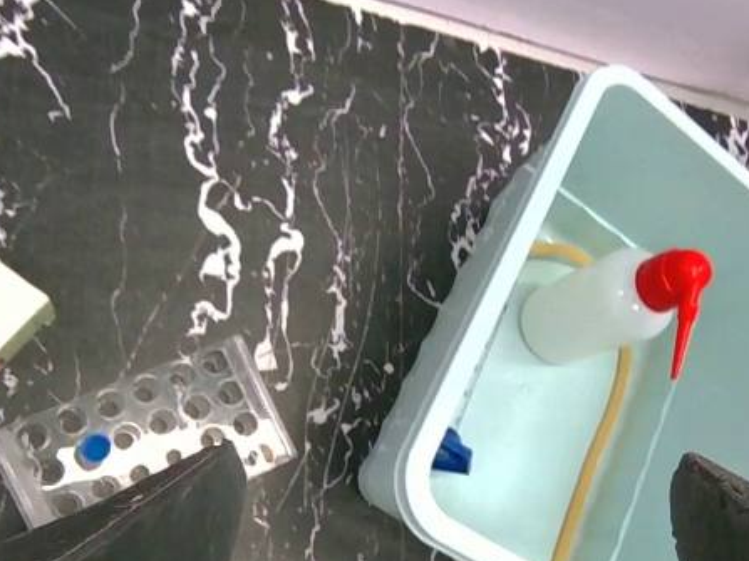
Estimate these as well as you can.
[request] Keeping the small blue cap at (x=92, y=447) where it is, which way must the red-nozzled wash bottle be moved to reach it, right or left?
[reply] left
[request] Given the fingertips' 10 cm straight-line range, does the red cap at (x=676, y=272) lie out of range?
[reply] yep
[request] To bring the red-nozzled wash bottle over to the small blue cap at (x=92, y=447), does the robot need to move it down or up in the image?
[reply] down
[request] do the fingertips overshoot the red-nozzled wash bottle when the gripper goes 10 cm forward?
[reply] nope
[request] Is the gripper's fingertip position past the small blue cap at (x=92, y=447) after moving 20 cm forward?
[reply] yep
